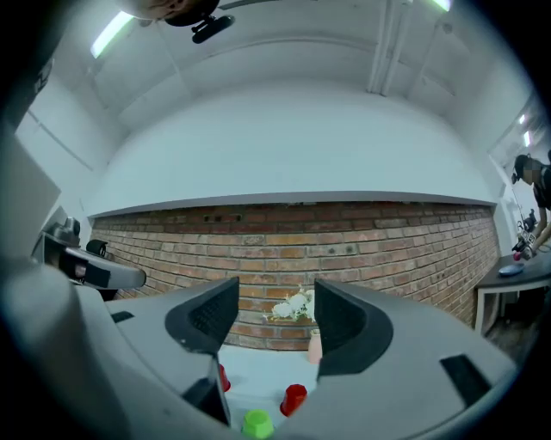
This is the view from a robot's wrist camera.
closer: pixel column 309, row 283 or pixel column 183, row 253: pixel column 309, row 283
pixel column 257, row 168 z distance from camera: 574 mm
pixel column 341, row 133 camera range: 618 mm
pixel column 227, row 136 camera distance: 707 mm
depth of pixel column 281, row 289: 508 mm
point-to-point distance pixel column 227, row 136–pixel column 228, row 259: 722 mm
